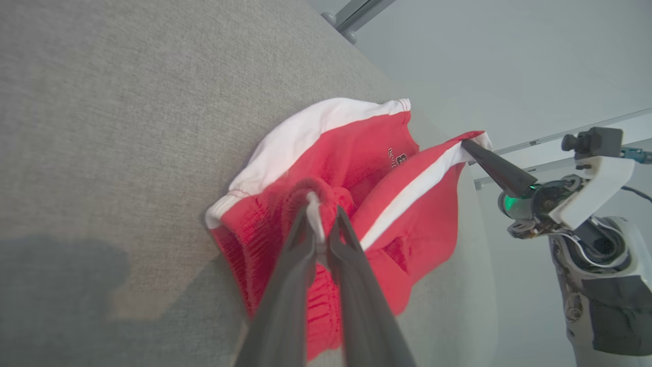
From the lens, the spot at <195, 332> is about four inches away.
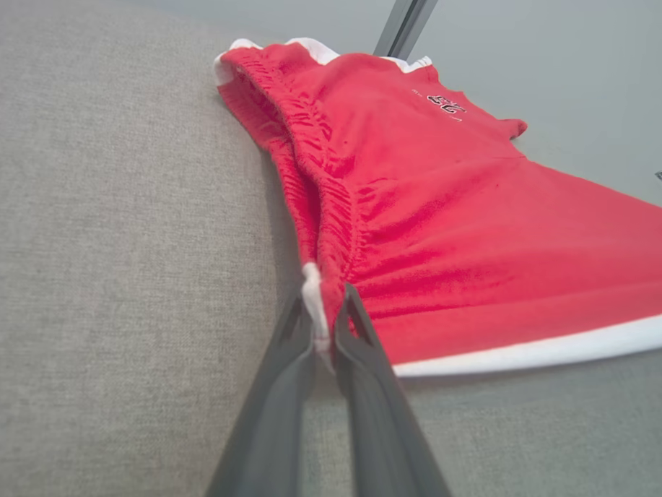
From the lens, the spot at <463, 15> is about twenty-four inches away.
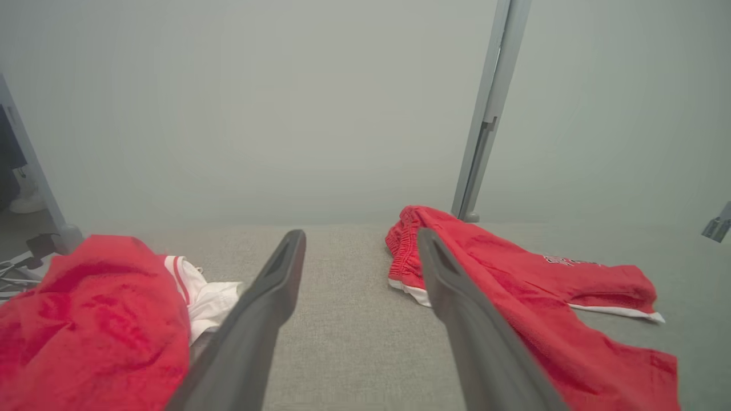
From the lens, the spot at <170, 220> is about twenty-six inches away.
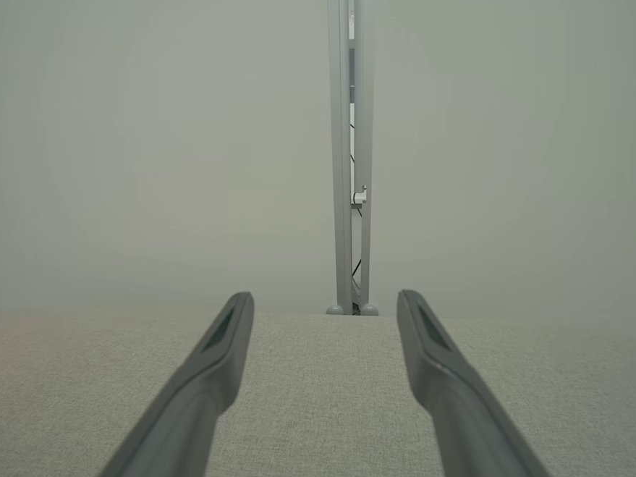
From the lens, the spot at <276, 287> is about thirty inches away.
